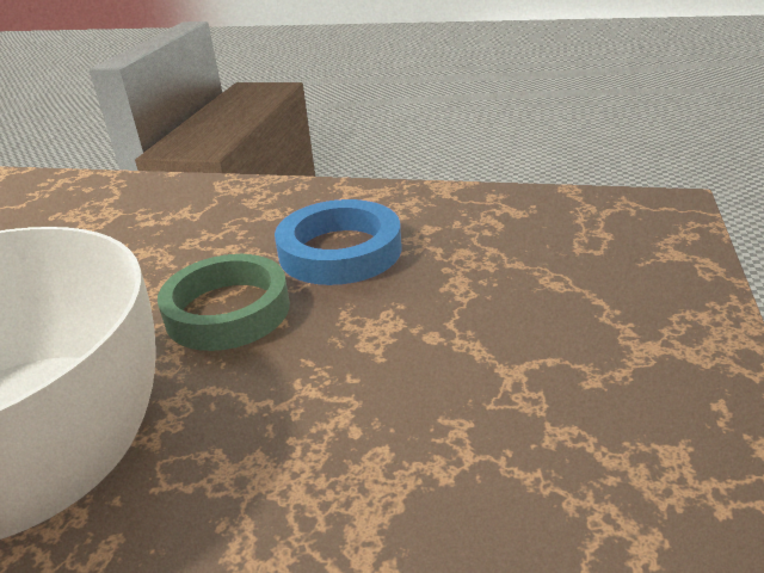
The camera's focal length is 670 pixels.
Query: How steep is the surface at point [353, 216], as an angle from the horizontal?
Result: 90°
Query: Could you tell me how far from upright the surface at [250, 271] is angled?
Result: 0°
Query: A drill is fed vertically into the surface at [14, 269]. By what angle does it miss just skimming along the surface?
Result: 5°
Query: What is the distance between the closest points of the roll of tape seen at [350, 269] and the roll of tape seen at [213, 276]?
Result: 1.6 cm
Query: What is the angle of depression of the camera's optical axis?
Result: 33°
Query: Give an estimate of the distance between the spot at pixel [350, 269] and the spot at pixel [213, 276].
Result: 11.4 cm
